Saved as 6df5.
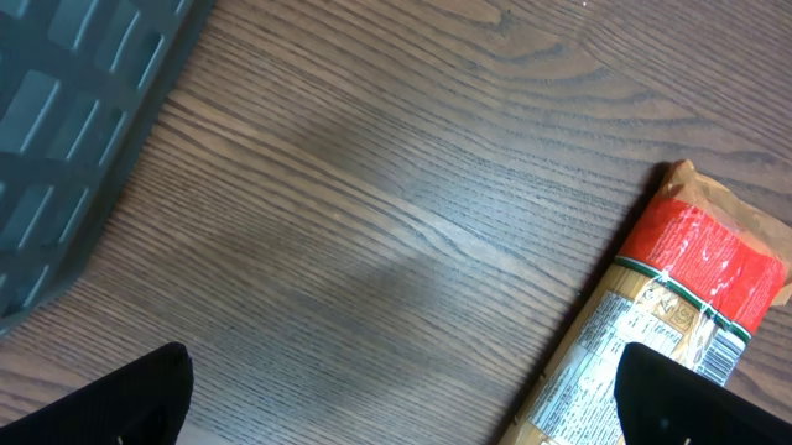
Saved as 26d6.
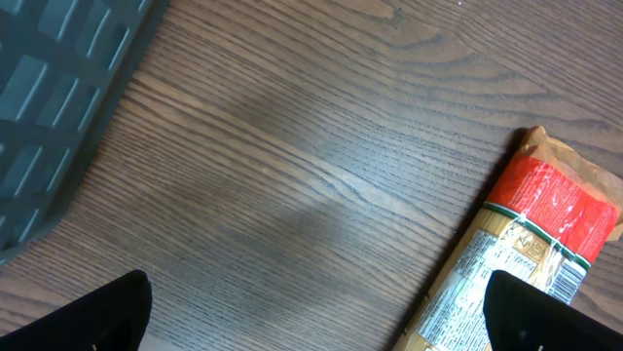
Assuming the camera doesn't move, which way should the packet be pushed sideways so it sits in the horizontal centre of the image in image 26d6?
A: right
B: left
B
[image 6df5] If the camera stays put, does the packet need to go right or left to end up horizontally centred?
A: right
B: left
B
